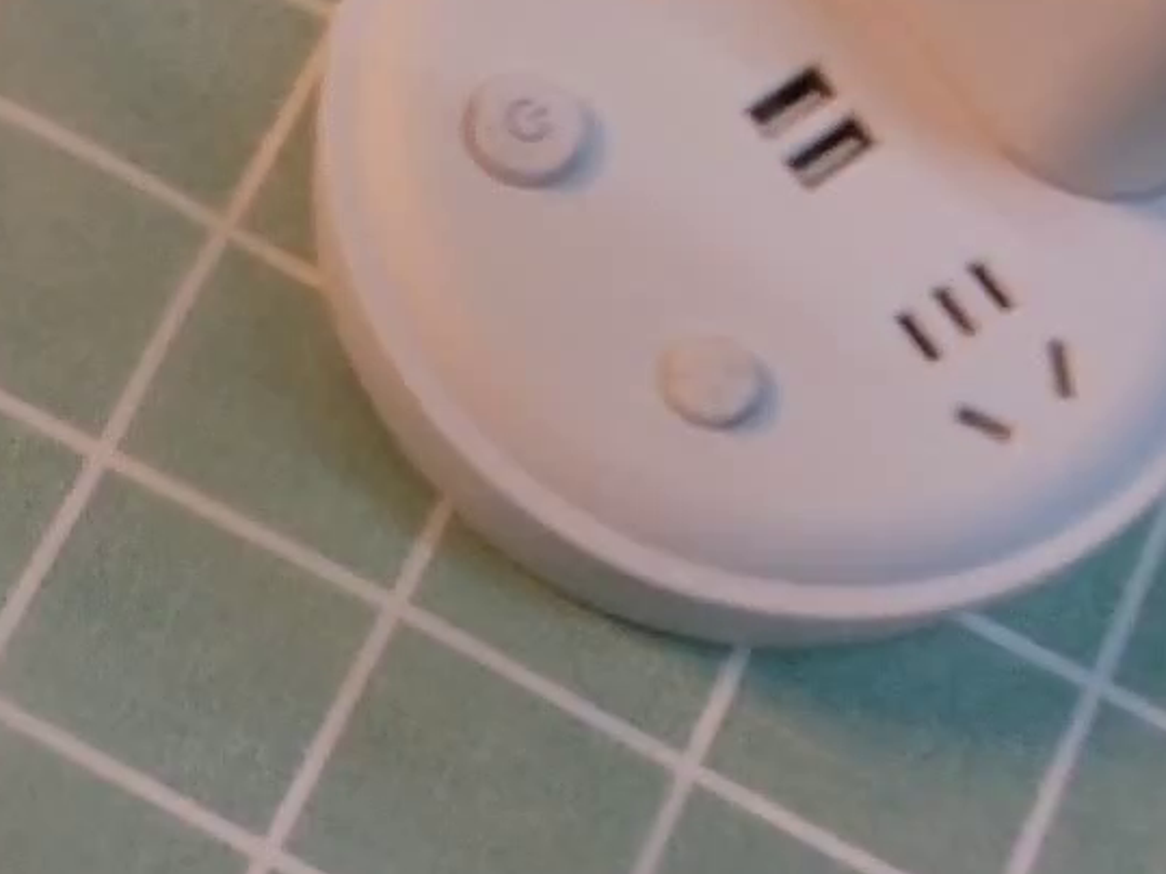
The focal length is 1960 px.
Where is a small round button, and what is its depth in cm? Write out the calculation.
Pixel: (531, 122)
Opposite edges: (467, 111), (584, 150)
Size in the image = sqrt((584 - 467)^2 + (150 - 111)^2) = 123 px
Actual size: about 1.6 cm
Depth = focal length * actual size / size in the image = 1960 * 1.6 / 123 = 25.5 cm
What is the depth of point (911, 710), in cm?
28.3
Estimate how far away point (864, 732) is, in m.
0.282
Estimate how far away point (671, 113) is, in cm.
26.7
